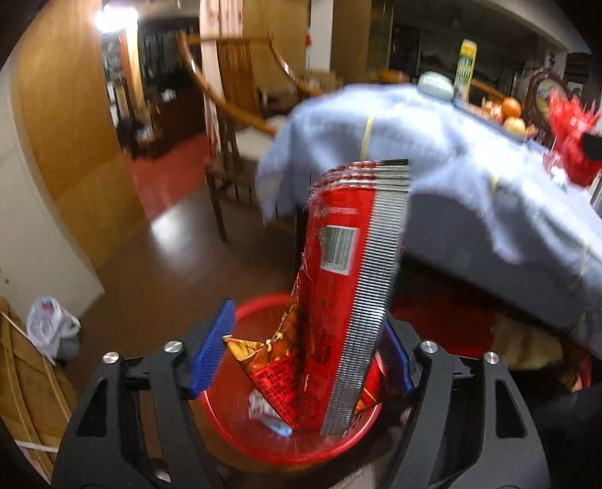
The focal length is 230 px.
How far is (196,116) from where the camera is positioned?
2735 mm

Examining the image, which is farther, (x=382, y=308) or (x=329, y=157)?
(x=329, y=157)

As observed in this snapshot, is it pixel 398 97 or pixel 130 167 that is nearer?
pixel 398 97

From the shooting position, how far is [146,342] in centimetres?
72.7

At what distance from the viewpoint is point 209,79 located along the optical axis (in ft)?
4.126

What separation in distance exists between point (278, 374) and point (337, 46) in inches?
109.58

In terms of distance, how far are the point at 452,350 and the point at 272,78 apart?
7.812ft

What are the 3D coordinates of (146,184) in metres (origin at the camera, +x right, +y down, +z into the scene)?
(-1.463, -0.535, 1.777)

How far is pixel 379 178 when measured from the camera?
65 mm

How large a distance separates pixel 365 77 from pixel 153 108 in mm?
2595

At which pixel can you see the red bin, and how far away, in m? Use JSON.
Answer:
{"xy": [225, 425], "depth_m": 0.177}

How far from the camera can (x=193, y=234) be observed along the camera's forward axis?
1.217 meters

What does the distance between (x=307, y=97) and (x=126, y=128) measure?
2972 mm

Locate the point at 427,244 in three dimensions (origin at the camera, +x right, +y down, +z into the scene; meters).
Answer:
(0.131, 0.003, 0.217)

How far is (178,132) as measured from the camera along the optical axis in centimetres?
261.1

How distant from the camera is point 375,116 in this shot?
0.639ft

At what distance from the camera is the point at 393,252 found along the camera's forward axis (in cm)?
6.2

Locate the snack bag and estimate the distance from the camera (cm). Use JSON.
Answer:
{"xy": [338, 301], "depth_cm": 6.8}

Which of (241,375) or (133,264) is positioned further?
(133,264)
